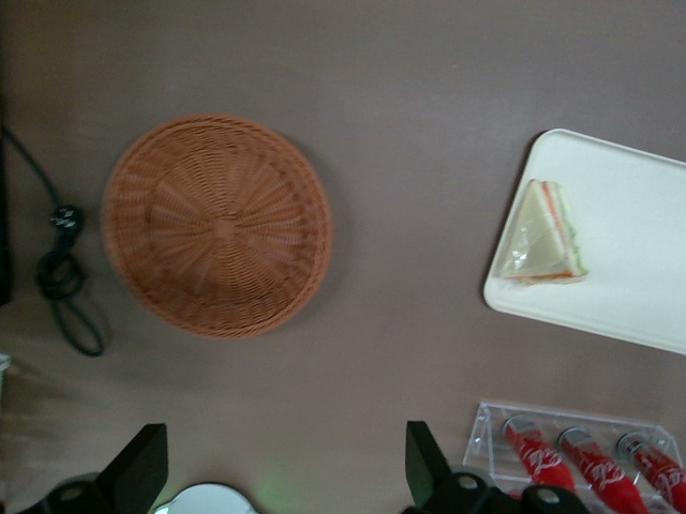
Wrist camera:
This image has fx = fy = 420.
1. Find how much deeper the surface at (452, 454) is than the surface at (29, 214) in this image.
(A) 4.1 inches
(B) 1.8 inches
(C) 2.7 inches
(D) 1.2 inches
A
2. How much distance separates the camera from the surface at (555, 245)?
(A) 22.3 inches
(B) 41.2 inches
A
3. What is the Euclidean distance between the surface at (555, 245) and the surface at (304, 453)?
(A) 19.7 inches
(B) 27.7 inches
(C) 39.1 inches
A
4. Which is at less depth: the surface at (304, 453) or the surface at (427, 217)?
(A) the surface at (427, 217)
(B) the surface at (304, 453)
A
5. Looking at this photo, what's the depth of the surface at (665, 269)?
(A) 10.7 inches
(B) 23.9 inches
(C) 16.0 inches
B
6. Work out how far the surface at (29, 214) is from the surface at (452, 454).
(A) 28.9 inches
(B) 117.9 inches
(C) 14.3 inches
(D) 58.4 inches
A
